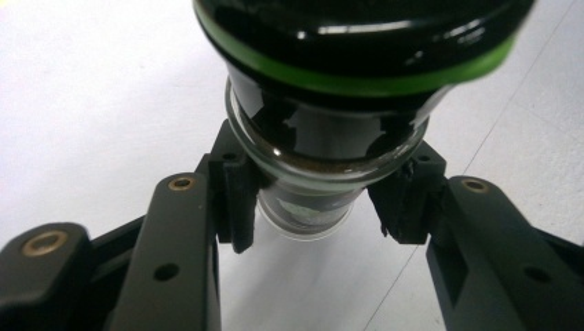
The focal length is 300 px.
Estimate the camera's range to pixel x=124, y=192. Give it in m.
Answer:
0.156 metres or so.
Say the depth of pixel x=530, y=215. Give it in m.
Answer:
Somewhere near 0.168 metres.
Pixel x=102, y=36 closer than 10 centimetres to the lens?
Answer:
no
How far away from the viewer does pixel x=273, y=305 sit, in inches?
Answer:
About 5.5 inches.
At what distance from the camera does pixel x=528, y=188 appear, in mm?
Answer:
Around 175 millimetres.
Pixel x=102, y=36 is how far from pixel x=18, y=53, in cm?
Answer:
~4.9 centimetres
